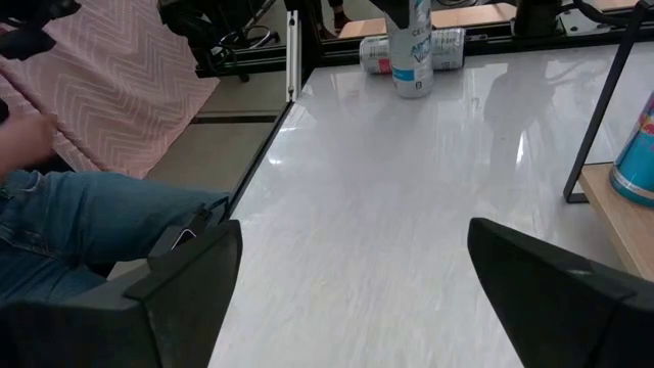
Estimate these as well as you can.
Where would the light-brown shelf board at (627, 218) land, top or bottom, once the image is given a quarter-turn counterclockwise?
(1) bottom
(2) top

2

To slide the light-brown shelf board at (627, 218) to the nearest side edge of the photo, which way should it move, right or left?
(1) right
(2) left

1

